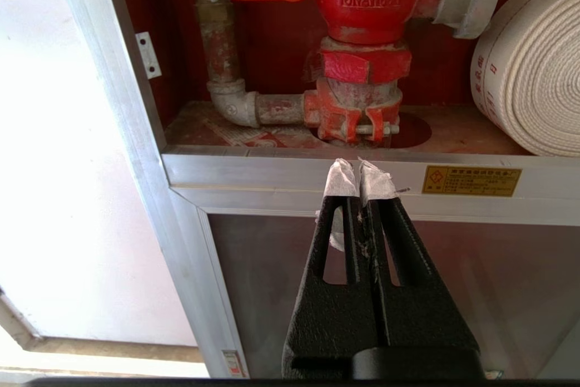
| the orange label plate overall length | 9.4 centimeters. |
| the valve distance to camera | 34.4 centimeters. |
